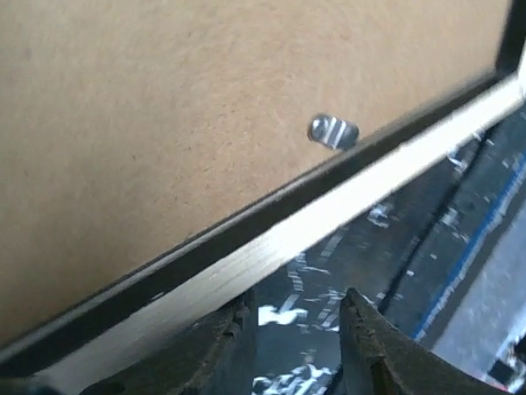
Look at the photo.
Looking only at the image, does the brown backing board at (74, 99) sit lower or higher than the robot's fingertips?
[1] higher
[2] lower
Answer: 1
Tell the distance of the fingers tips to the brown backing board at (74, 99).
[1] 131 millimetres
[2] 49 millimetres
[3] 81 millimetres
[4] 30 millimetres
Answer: 3
